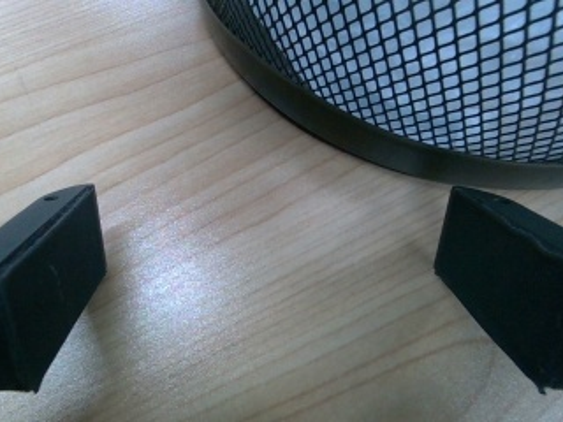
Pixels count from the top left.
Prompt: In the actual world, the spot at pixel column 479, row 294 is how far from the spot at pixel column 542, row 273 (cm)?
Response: 1.7 cm.

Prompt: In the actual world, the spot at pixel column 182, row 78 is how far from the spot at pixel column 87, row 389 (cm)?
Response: 10.9 cm.

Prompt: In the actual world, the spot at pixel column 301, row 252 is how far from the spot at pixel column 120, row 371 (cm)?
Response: 6.2 cm.

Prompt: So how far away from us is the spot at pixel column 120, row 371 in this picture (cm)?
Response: 10.1 cm.

